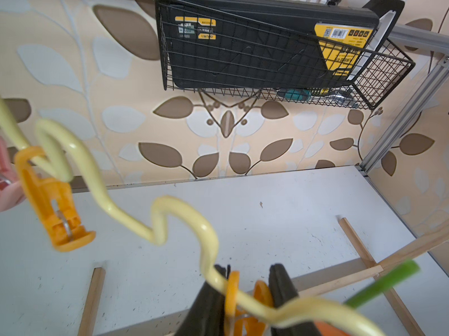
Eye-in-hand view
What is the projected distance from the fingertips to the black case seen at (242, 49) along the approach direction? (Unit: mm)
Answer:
Around 187 mm to go.
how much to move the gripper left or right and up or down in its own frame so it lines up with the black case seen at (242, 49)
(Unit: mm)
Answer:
Move 7 mm to the left and 104 mm up.
